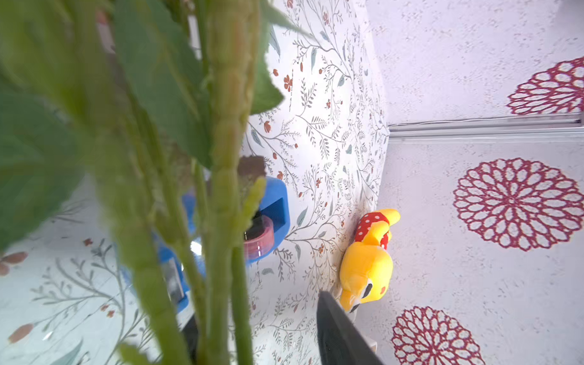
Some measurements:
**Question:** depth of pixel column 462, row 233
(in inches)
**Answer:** 21.9in

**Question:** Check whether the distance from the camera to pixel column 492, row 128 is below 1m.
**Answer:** yes

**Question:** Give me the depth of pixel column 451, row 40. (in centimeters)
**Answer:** 42.3cm

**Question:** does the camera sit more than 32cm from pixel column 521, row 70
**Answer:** yes

